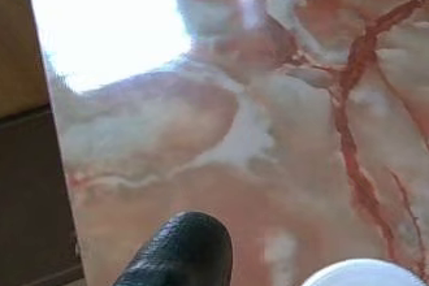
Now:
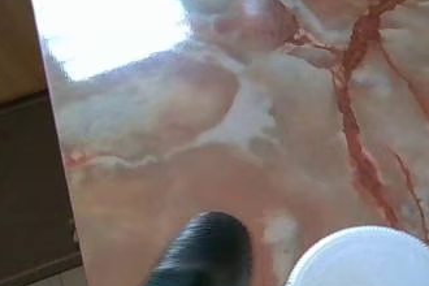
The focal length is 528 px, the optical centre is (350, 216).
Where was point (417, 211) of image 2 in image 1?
[414, 229]
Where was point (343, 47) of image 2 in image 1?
[341, 67]
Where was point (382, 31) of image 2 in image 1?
[379, 52]
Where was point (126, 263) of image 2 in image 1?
hidden
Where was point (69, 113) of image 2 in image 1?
[73, 134]
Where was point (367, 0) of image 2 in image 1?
[364, 21]
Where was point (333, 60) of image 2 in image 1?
[331, 80]
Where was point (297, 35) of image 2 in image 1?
[295, 56]
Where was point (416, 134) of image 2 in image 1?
[412, 153]
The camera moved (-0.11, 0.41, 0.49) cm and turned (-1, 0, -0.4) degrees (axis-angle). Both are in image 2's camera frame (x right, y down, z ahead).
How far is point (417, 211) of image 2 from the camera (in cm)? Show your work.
Match in image 1: (414, 229)
Lens distortion: small
Without the rotation = (414, 229) rotated by (1, 0, 0.4) degrees = (414, 220)
Disparity in y = 220 - 211 = 9 px, too small to triangulate
Depth ~ 23.7 cm
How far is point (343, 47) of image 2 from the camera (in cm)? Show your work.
Match in image 1: (341, 67)
Lens distortion: small
Without the rotation = (341, 67) rotated by (1, 0, 0.4) degrees = (342, 57)
Disparity in y = 57 - 47 = 10 px
Pixels from centre = 57 - 216 = -159 px
Depth = (focal length * move down - pixels from centre * move ahead) / disparity = (528 * 0.41 - (-159) * 0.49) / 10 = (216.48 - (-77.91)) / 10 = 294.39 / 10 = 29.4 cm
